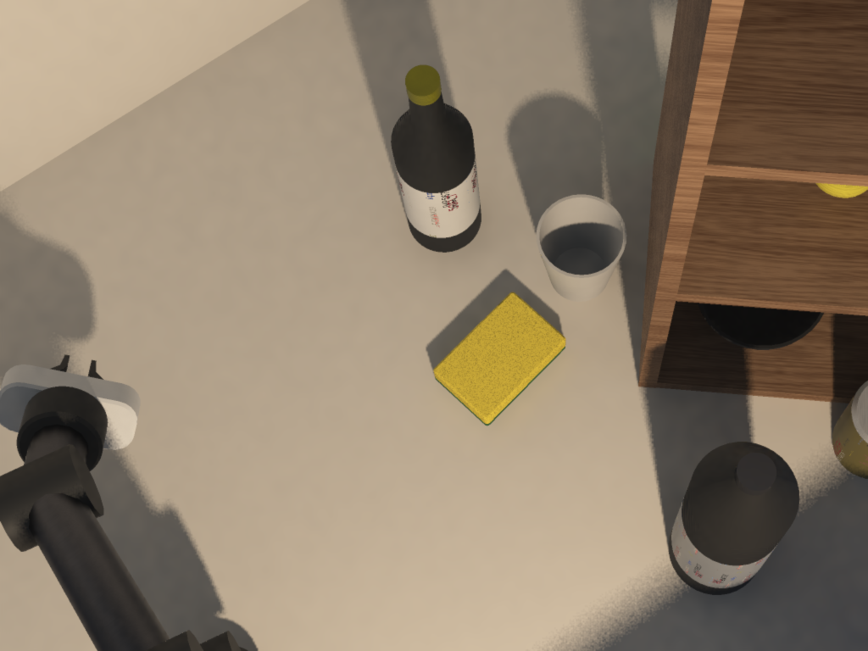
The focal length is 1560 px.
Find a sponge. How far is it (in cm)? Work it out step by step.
Location: (499, 358)
Opposite edges: (459, 399), (541, 316)
Apparent span = √((541 - 459)² + (399 - 316)²) = 117 px
True span ≈ 11.7 cm
Distance from the camera = focal length · true span / apparent span = 1560 · 11.7 / 117 = 156.0 cm
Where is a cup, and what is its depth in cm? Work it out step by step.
Location: (581, 245)
Opposite edges: (555, 288), (600, 198)
Apparent span = √((600 - 555)² + (288 - 198)²) = 101 px
True span ≈ 9.8 cm
Distance from the camera = focal length · true span / apparent span = 1560 · 9.8 / 101 = 151.4 cm
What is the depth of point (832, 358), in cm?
151.1
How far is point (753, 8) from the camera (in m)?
1.075
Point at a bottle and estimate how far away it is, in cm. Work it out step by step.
Location: (732, 517)
Opposite edges: (688, 487), (773, 549)
Apparent span = √((773 - 688)² + (549 - 487)²) = 105 px
True span ≈ 8.4 cm
Distance from the camera = focal length · true span / apparent span = 1560 · 8.4 / 105 = 124.8 cm
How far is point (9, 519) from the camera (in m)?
1.275
